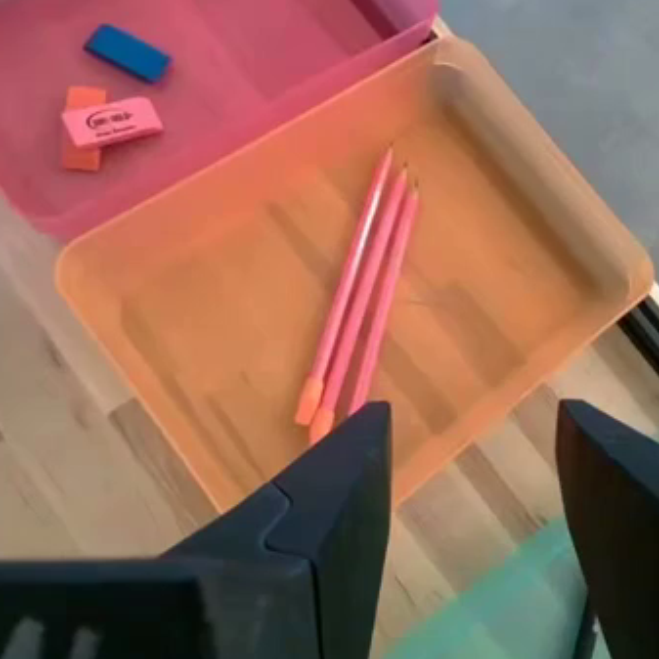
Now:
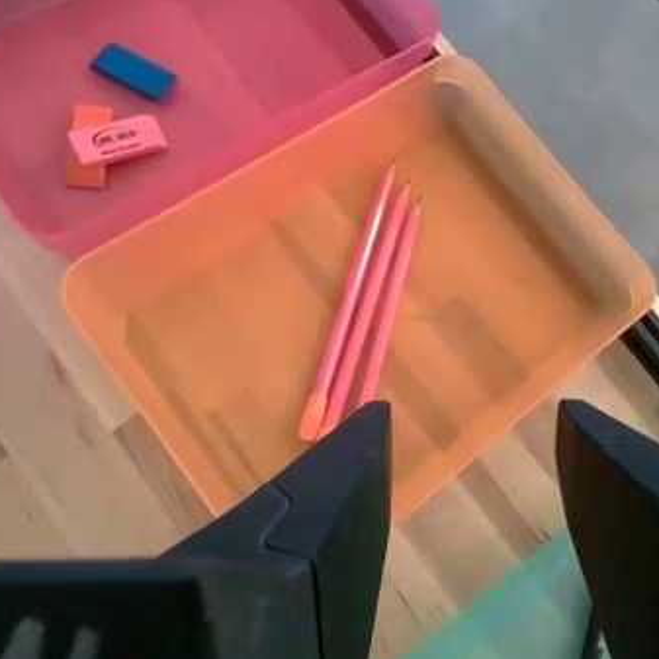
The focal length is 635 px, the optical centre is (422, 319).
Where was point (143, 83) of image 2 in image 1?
[138, 64]
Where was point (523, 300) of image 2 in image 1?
[520, 285]
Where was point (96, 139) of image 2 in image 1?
[90, 122]
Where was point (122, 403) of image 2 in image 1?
[118, 388]
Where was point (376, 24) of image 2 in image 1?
[373, 6]
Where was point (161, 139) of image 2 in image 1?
[156, 122]
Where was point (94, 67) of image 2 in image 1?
[88, 48]
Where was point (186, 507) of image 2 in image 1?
[183, 492]
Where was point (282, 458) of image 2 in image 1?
[280, 446]
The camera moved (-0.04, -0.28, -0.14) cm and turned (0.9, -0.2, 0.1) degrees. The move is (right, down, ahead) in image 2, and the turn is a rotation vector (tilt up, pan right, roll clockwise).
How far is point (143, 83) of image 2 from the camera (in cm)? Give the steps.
In image 1: (138, 64)
Lens distortion: small
With the camera's turn undone = (138, 64) rotated by (-0.9, 0.2, -0.1) degrees = (142, 76)
Disparity in y = 76 - 83 = -7 px, too small to triangulate
Estimated depth ~ 38.6 cm
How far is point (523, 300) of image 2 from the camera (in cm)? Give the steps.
In image 1: (520, 285)
Lens distortion: small
With the camera's turn undone = (520, 285) rotated by (-0.9, 0.2, -0.1) degrees = (522, 295)
Disparity in y = 295 - 300 = -5 px, too small to triangulate
Estimated depth ~ 40.5 cm
